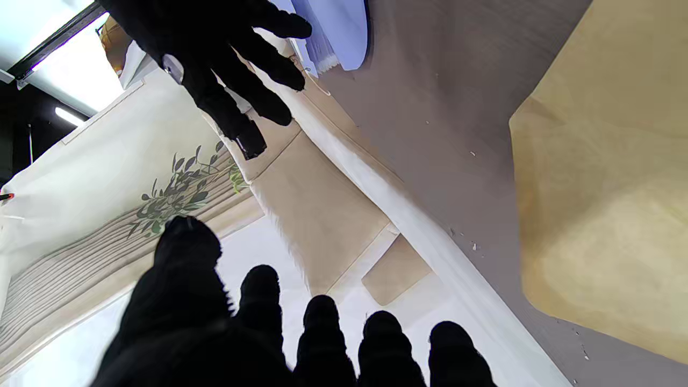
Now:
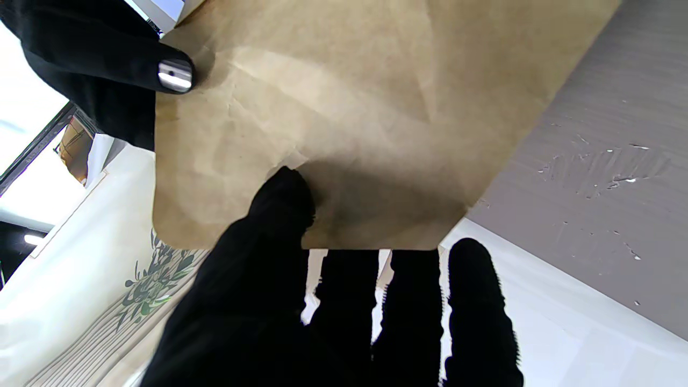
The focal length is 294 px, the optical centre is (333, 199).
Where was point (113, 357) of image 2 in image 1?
[121, 260]
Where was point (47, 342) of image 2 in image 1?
[65, 225]
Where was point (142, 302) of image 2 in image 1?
[154, 220]
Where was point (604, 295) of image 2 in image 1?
[552, 363]
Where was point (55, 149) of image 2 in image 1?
[97, 30]
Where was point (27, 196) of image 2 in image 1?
[64, 68]
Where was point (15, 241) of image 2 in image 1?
[47, 109]
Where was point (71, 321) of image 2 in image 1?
[90, 214]
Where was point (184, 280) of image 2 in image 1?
[195, 213]
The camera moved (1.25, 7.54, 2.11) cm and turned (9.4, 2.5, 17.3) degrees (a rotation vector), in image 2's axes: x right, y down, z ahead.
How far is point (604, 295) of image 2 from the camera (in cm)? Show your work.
In image 1: (552, 363)
Lens distortion: small
Corrected for the turn = (552, 363) rotated by (-9.4, -2.5, -17.3) degrees = (599, 346)
Shift in y = 346 − 295 = 51 px
Pixels from centre = 346 − 199 = 147 px
Depth = (focal length × move down − pixels from centre × move ahead) / shift = (294 × 7.54 − 147 × 2.11) / 51 = (2216.76 − 310.17) / 51 = 1906.59 / 51 = 37.4 cm
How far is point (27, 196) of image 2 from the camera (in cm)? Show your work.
In image 1: (64, 68)
Lens distortion: small
Corrected for the turn = (64, 68) rotated by (-9.4, -2.5, -17.3) degrees = (30, 204)
Shift in y = 204 − 196 = 8 px, too small to triangulate
Depth ≈ 278.3 cm
